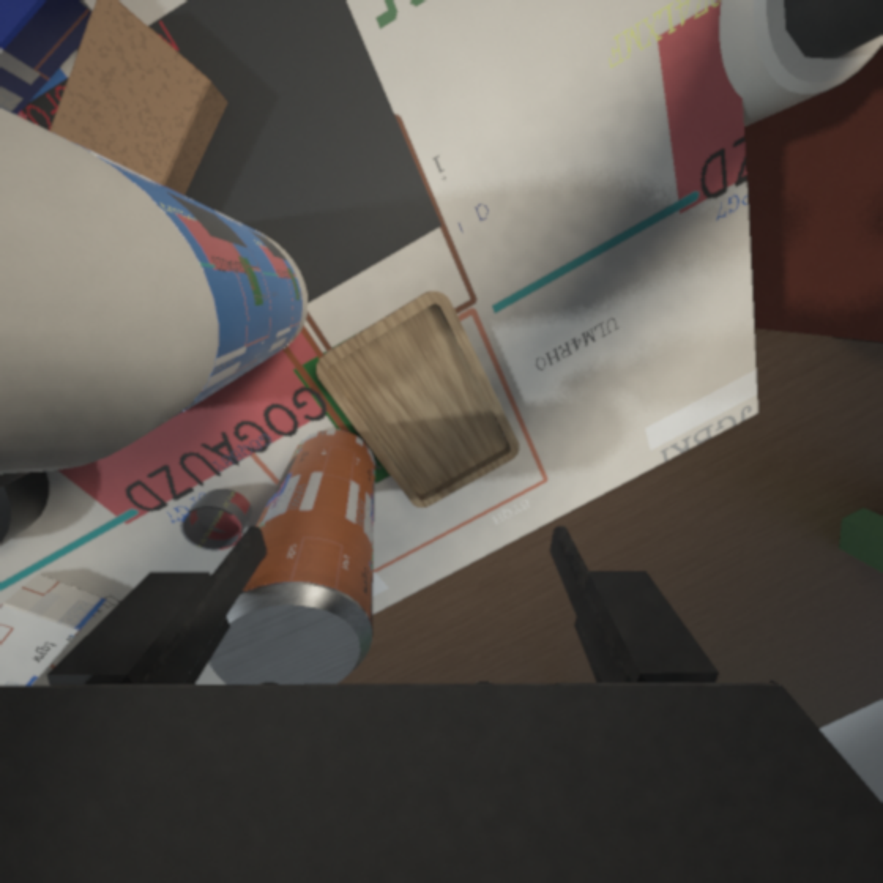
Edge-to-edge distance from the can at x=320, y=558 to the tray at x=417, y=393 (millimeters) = 3
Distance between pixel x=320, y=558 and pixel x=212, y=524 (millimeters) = 159
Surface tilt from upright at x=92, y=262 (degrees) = 25
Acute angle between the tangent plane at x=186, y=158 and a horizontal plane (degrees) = 90
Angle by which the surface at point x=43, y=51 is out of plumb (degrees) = 0
